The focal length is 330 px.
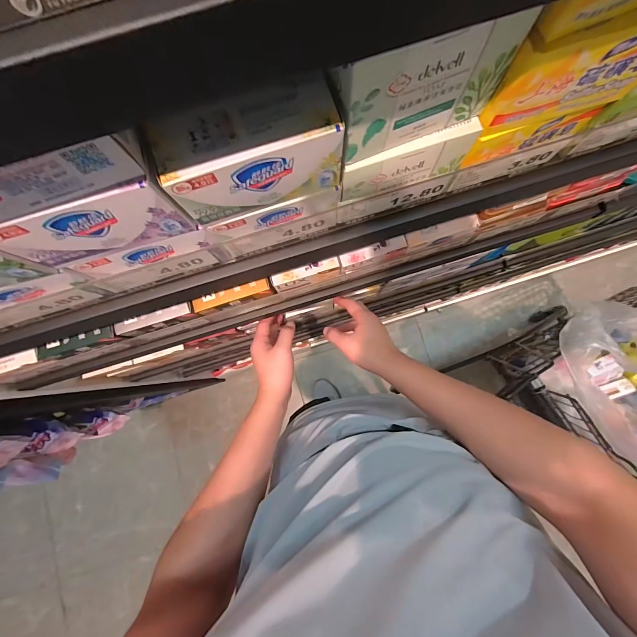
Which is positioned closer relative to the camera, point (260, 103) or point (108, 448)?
point (260, 103)

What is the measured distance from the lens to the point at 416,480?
1.076ft

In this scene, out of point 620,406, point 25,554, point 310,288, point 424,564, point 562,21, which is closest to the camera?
point 562,21

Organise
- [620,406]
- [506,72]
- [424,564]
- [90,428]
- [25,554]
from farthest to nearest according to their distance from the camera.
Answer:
[25,554] > [620,406] > [90,428] > [424,564] > [506,72]

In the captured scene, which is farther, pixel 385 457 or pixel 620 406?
pixel 620 406

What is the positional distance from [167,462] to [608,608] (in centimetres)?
172.9

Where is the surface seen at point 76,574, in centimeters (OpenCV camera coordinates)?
(-105.4, 111.4, 143.9)

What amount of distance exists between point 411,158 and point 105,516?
1.938m

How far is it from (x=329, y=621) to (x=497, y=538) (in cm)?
16.6

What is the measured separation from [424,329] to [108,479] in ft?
5.300

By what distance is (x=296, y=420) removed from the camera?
0.608 metres

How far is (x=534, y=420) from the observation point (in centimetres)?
36.1

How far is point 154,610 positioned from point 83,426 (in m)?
0.552

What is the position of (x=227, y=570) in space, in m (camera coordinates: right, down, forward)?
(-0.105, 0.289, 0.378)

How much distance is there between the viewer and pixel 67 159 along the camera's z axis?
0.143 metres

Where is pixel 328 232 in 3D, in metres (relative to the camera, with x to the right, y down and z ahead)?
(0.008, -0.074, 0.287)

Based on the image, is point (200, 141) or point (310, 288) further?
point (310, 288)

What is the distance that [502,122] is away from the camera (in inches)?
8.37

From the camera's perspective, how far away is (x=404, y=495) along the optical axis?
0.312 metres

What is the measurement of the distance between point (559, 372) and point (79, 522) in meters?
1.946

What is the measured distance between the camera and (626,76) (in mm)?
200

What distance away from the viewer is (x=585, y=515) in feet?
0.968

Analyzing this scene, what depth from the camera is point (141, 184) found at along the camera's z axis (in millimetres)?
165
